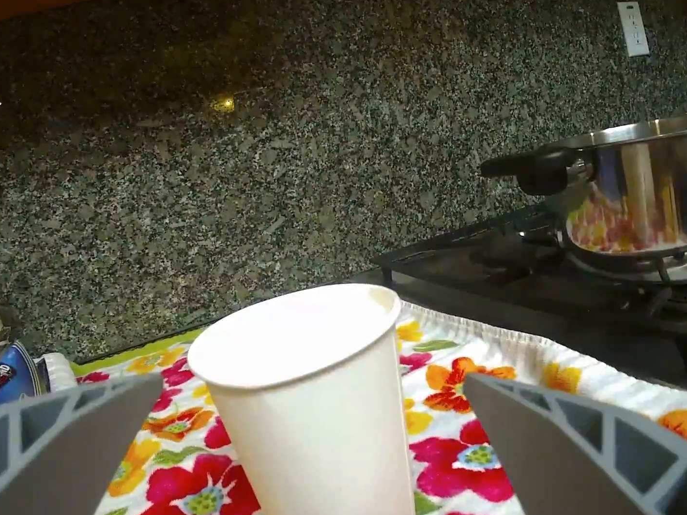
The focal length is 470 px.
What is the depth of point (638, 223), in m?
0.31
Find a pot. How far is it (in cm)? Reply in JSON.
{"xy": [684, 181], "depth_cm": 27.3}
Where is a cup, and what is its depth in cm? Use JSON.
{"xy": [316, 442], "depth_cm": 15.0}
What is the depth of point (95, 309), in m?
0.60
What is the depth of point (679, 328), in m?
0.25
